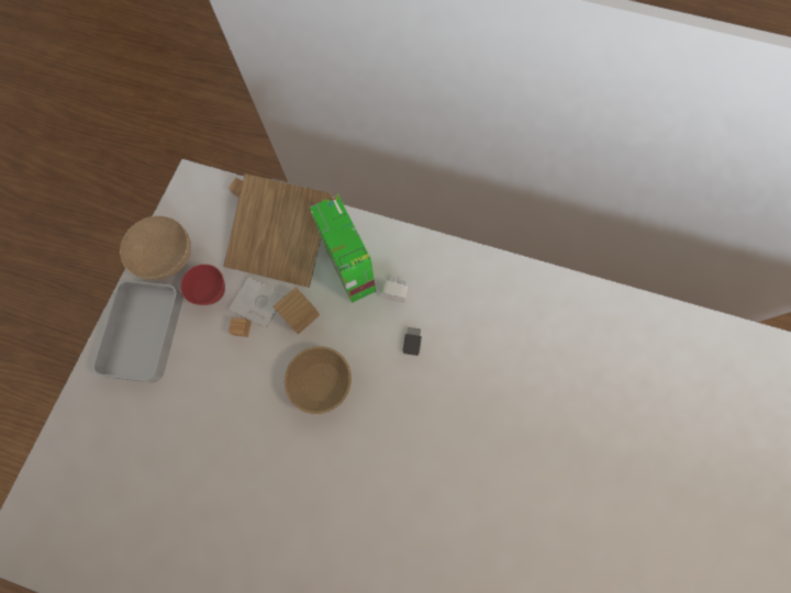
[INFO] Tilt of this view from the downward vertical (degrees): 17 degrees
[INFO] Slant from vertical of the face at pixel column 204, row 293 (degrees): 90 degrees
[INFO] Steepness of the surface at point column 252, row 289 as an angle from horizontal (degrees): 0 degrees
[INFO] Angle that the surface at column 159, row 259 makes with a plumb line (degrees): 90 degrees
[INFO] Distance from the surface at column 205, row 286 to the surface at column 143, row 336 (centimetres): 13.7 cm
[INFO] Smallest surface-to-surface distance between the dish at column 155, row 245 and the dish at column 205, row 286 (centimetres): 1.5 cm
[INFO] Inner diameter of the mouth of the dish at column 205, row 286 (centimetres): 7.3 cm
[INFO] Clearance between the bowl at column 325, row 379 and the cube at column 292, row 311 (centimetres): 4.1 cm
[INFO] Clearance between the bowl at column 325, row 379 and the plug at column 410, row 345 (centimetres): 9.7 cm
